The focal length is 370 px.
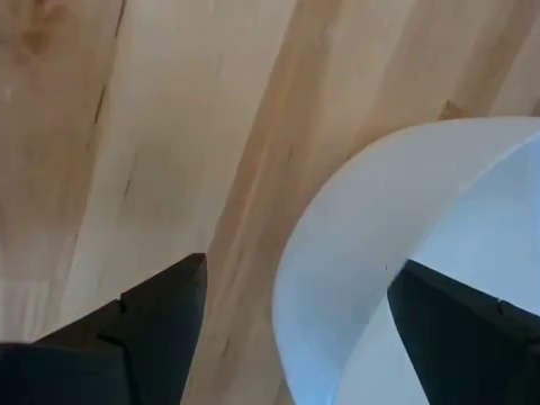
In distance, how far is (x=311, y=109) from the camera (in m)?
0.150

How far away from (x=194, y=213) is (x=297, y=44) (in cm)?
7.4

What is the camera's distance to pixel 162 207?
0.423ft

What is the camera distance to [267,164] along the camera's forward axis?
14.8 centimetres

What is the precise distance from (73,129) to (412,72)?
0.496ft

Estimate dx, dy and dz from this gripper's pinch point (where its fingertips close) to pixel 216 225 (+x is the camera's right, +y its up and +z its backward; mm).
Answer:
(-30, 11, -35)

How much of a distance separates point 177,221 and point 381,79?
0.365ft

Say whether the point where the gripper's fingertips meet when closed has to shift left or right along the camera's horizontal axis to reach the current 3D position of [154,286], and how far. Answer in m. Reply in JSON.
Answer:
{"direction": "left", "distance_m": 0.034}

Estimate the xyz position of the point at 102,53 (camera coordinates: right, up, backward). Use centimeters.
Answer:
(-4.8, 4.2, -10.2)

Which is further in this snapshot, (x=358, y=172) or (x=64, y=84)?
(x=358, y=172)

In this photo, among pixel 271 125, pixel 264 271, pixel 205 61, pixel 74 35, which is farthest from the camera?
pixel 264 271

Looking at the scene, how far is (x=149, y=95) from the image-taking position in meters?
0.113

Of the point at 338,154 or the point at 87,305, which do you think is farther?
the point at 338,154

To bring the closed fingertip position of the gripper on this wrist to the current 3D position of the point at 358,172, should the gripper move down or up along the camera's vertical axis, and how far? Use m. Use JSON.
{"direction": "up", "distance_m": 0.031}

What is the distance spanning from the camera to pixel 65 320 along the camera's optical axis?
0.403 feet

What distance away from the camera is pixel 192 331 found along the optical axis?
9.1 centimetres

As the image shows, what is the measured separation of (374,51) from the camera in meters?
0.159

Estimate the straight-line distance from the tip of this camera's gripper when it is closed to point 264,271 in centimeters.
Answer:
6.0

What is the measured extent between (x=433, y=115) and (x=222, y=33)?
0.429 feet

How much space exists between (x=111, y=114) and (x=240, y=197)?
57mm

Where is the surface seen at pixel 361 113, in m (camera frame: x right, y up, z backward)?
(0.042, 0.041, -0.167)

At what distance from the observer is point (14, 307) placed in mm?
112

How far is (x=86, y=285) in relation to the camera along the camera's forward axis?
12.3 centimetres

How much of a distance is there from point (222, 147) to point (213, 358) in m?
0.099

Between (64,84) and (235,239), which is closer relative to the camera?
(64,84)

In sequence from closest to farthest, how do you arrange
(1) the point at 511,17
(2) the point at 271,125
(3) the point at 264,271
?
(2) the point at 271,125, (3) the point at 264,271, (1) the point at 511,17

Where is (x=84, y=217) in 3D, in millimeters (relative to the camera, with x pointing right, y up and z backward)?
(-59, -5, -115)
